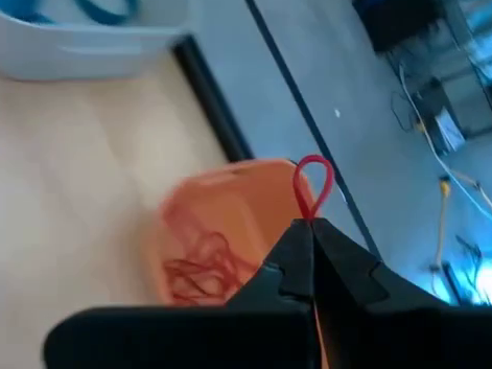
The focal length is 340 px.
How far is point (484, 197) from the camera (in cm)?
323.7
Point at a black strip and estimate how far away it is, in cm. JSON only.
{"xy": [277, 55], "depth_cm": 179.0}
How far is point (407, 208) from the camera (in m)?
2.309
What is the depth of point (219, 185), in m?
0.301
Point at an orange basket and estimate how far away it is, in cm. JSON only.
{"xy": [226, 215], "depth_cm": 33.2}
